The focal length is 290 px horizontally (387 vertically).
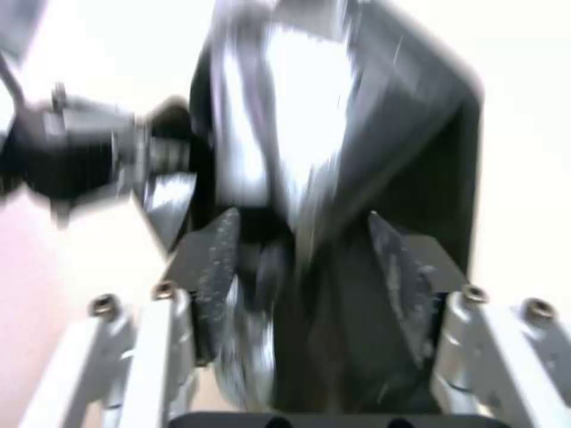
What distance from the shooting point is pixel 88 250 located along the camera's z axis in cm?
44.5

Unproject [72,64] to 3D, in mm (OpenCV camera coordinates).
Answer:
(-319, -169, 426)

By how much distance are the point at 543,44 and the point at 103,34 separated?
0.51 metres

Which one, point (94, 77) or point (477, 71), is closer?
point (477, 71)

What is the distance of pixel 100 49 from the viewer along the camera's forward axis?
40.6cm

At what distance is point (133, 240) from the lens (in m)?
0.42

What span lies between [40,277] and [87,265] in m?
0.11

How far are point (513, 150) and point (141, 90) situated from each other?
43.8cm

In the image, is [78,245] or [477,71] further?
[78,245]

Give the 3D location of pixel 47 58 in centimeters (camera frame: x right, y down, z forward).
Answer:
(-37.1, -18.3, 44.3)

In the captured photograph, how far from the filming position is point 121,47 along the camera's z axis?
0.39 m

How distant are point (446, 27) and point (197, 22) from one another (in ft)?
0.92

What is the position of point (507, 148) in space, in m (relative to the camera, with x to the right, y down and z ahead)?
(0.209, -0.048, 0.269)

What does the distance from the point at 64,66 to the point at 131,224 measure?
21.2cm

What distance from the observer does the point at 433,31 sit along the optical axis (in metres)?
0.28

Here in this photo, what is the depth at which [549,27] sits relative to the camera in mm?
251

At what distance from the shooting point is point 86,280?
0.46 metres

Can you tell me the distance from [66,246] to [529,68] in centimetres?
62.1

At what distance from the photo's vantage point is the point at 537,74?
25.7cm

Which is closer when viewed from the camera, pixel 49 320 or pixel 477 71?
pixel 477 71

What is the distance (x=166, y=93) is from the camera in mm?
383
